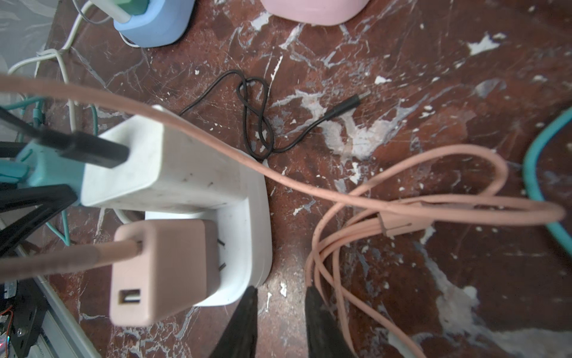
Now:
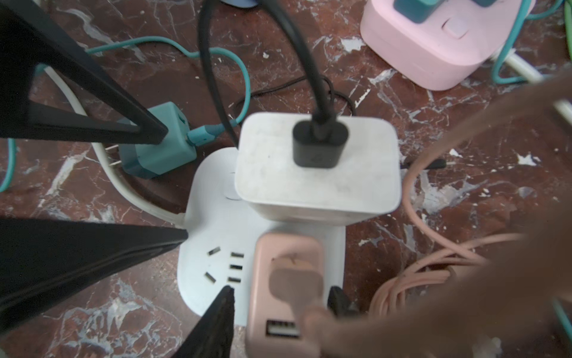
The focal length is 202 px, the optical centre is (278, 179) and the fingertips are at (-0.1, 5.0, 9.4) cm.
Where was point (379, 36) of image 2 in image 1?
[273, 2]
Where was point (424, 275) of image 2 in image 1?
[349, 229]
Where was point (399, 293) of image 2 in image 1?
[329, 254]
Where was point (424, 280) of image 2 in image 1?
[354, 234]
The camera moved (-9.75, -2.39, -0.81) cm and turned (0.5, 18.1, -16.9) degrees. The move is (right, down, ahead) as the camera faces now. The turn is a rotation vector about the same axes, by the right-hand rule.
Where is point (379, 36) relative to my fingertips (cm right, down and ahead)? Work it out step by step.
Match in image 1: (273, 2)
Lens distortion: small
Corrected for the turn = (273, 2) rotated by (-0.5, -18.1, 16.9) degrees = (262, -1)
Parallax in x = 262 - 379 = -117 px
Pixels from centre = 262 - 278 = -16 px
Depth = (focal length · move right - pixels from centre · move ahead) / parallax = (202 · (-9.75) - (-16) · (-0.81)) / (-117) = (-1969.5 - 12.96) / (-117) = -1982.46 / (-117) = 16.9 cm
Right of the camera ≈ 8.5 cm
Down from the camera ≈ -11.2 cm
From the fingertips = (right, down, depth) - fingertips = (8.5, -11.2, 16.9) - (-0.1, 5.0, 9.4) = (8.6, -16.2, 7.5) cm
Would the fingertips close on that exact spot? no
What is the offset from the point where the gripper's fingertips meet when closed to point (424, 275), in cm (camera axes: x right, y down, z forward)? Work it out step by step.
Match in image 1: (349, 229)
Lens distortion: small
Corrected for the turn = (349, 229) rotated by (-0.5, -18.1, 16.9) degrees = (267, 237)
Parallax in x = 267 - 424 = -157 px
Pixels from centre = 267 - 278 = -11 px
Depth = (focal length · move right - pixels from centre · move ahead) / parallax = (202 · (-9.75) - (-11) · (-0.81)) / (-157) = (-1969.5 - 8.91) / (-157) = -1978.41 / (-157) = 12.6 cm
Right of the camera ≈ 9.2 cm
Down from the camera ≈ 5.6 cm
From the fingertips = (right, down, depth) - fingertips = (9.2, 5.6, 12.6) - (-0.1, 5.0, 9.4) = (9.3, 0.6, 3.2) cm
Would the fingertips close on that exact spot? no
